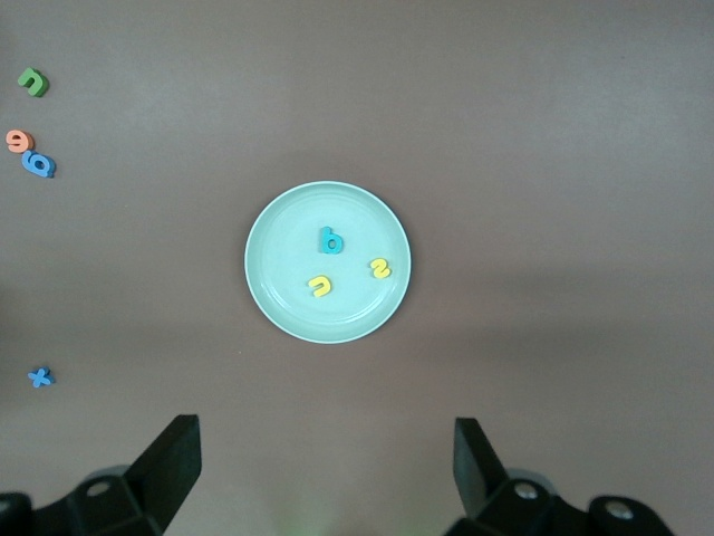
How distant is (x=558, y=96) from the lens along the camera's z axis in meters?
0.497

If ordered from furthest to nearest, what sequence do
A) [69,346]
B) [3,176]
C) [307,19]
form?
1. [69,346]
2. [3,176]
3. [307,19]

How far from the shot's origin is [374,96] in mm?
499

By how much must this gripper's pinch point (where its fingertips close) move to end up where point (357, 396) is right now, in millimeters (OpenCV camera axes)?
(8, 112, 421)

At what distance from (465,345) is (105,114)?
20.70 inches

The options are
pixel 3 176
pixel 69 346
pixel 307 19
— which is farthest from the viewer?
pixel 69 346

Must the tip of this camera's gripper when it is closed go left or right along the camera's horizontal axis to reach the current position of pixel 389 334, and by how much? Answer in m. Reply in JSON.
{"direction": "right", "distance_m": 0.050}

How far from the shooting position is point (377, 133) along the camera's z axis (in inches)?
19.99

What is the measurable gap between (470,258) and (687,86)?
0.315 metres

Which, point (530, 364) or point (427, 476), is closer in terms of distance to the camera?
point (530, 364)

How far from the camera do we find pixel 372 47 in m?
0.486

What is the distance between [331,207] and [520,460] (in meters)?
0.441

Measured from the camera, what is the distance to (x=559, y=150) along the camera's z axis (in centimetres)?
51.1

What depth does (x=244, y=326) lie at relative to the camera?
563 mm

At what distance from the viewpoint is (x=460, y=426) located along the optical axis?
13.8cm

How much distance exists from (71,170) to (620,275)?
0.693 metres

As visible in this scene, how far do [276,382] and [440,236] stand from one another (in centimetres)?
29.0

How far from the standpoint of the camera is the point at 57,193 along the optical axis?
1.721 feet

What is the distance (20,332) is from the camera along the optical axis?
1.859 ft

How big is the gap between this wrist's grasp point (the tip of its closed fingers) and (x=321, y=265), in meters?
0.381

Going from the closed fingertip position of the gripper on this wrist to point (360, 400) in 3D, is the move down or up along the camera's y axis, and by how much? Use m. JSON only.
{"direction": "down", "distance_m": 0.117}

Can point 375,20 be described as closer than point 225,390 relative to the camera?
Yes

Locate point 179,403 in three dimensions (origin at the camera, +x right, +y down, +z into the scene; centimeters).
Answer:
(-24.8, 18.4, 58.9)

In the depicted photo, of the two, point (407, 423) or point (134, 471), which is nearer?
point (134, 471)

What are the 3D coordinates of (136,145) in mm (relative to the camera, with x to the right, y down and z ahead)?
(-266, -148, 512)

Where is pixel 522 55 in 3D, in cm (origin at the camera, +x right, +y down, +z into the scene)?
(18.5, -24.4, 48.8)

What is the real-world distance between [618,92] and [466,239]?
0.241 m
